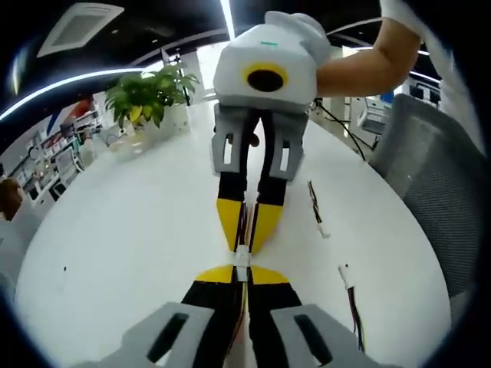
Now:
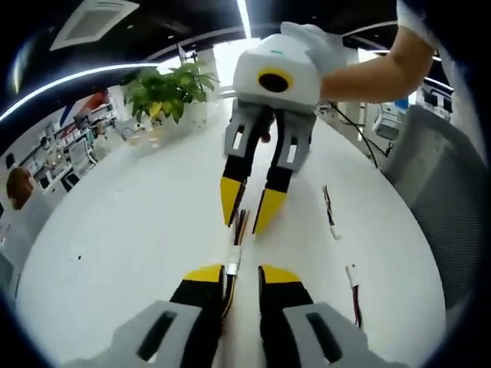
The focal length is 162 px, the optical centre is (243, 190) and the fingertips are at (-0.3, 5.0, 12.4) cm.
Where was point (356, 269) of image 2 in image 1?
[349, 269]
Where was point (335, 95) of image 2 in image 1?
[324, 91]
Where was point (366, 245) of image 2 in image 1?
[358, 242]
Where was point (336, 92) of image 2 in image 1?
[324, 87]
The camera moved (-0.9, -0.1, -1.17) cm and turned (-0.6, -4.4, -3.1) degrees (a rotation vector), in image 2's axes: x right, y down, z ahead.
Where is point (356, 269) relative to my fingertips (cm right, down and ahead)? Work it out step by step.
In image 1: (349, 269)
Lens distortion: too large to triangulate
Depth by eye ≈ 12.6 cm
Right of the camera ≈ 12.0 cm
Down from the camera ≈ 8.4 cm
From the fingertips = (right, down, depth) - fingertips = (12.0, 8.4, 12.6) - (-0.3, 5.0, 12.4) = (12.3, 3.4, 0.2) cm
Is that point where the fingertips would close? no
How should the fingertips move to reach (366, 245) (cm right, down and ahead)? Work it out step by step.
In image 1: (358, 242)
Lens distortion: too large to triangulate
Depth by eye ≈ 14.3 cm
Right of the camera ≈ 14.7 cm
Down from the camera ≈ 6.6 cm
From the fingertips = (right, down, depth) - fingertips = (14.7, 6.6, 14.3) - (-0.3, 5.0, 12.4) = (15.0, 1.6, 1.9) cm
Is that point where the fingertips would close? no
